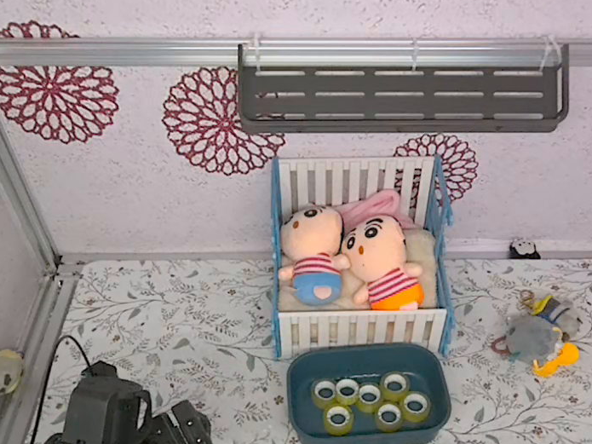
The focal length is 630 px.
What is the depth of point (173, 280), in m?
1.211
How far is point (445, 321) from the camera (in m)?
1.035
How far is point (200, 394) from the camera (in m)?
1.048
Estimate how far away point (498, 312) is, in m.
1.161
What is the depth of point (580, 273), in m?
1.228
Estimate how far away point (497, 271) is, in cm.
123.0
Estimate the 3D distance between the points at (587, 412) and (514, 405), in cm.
11.5
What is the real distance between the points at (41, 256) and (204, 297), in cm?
34.8
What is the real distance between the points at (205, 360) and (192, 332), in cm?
6.6
